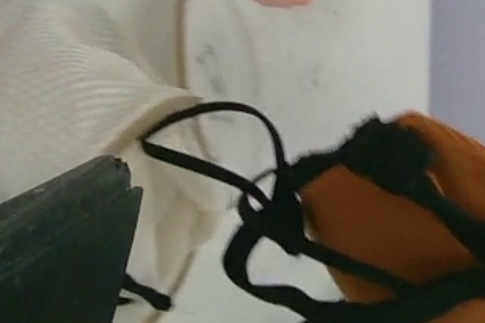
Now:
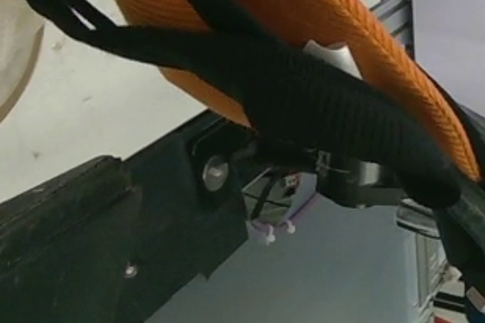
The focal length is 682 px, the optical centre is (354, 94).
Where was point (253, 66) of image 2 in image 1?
moved
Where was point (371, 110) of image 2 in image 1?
moved
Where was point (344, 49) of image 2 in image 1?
moved
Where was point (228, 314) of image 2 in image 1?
out of view
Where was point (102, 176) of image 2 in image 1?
on the gripper
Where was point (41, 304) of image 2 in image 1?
on the gripper
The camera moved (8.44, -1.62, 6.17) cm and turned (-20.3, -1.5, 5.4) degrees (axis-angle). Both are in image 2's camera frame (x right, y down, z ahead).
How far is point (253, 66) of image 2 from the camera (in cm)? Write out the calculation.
Same point in image 1: it moved, so can't triangulate
Estimated depth ≈ 13.5 cm
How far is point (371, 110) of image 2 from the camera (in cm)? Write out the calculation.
Same point in image 1: it moved, so can't triangulate
Estimated depth ≈ 13.8 cm
